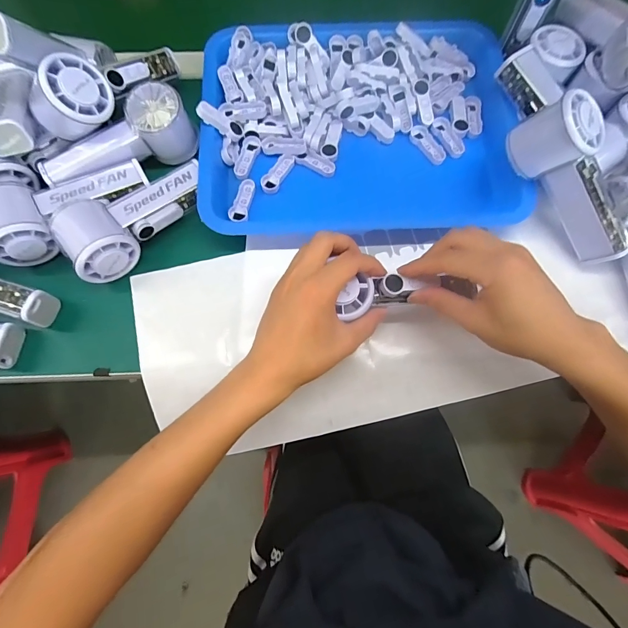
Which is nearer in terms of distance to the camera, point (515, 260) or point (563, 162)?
point (515, 260)

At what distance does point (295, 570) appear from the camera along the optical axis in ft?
1.27

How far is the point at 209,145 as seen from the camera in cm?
37.8

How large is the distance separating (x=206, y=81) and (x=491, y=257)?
0.35 meters

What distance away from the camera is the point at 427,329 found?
1.160 feet

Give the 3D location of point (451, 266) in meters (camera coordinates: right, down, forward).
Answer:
(0.102, -0.035, 0.268)

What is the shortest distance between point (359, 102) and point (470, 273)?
9.58 inches

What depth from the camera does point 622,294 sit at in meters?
0.36

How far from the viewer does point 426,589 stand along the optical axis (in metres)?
0.35

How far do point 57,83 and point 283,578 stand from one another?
52.0 cm

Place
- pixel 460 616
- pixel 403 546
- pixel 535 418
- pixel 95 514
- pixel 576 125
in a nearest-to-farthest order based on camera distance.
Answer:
pixel 95 514
pixel 576 125
pixel 460 616
pixel 403 546
pixel 535 418

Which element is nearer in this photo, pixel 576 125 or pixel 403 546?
pixel 576 125

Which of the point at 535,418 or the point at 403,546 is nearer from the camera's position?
the point at 403,546

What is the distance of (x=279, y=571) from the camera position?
39.2cm

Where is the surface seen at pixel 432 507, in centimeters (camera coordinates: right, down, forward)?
(13.0, 21.1, 39.5)

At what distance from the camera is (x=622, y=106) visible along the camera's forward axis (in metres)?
0.35

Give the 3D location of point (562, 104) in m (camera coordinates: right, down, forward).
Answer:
(0.204, -0.172, 0.297)

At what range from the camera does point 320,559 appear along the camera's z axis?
0.39m

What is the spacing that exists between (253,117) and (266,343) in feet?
0.86

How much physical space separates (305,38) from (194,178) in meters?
0.21

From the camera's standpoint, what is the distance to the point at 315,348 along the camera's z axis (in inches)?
10.57

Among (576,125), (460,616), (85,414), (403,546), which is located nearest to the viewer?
(576,125)

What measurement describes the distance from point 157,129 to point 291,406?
295mm
